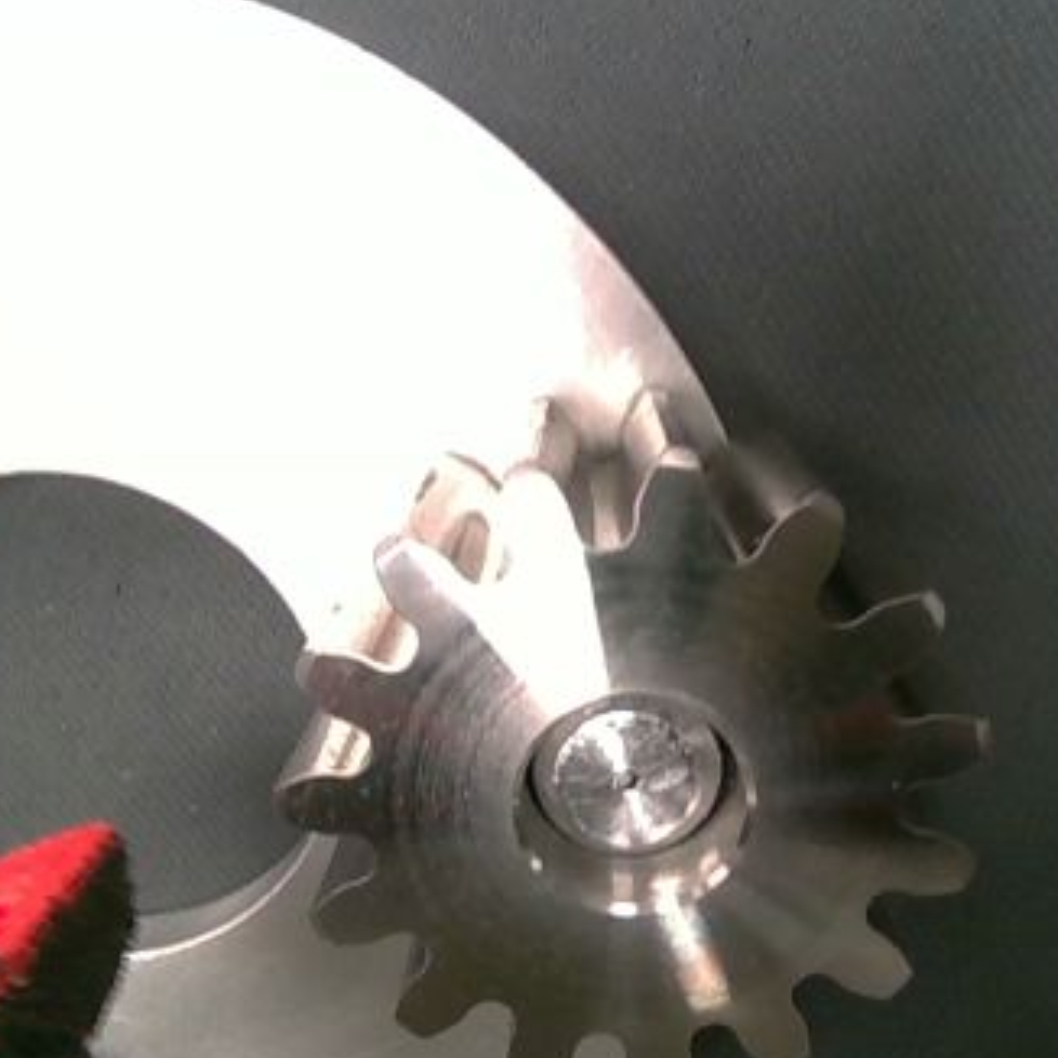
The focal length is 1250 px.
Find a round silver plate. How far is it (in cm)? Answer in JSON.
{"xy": [186, 258], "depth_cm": 10.9}
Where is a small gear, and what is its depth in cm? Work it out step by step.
Position in the image: (621, 770)
Edges: (367, 611), (864, 911)
Size in pixels = √((864 − 367)² + (911 − 611)²) = 581 px
Actual size ≈ 4.5 cm
Distance = focal length × actual size ÷ size in pixels = 1250 × 4.5 ÷ 581 = 9.7 cm
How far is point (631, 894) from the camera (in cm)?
9.6
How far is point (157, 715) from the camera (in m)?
0.129
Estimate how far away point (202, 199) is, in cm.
10.8
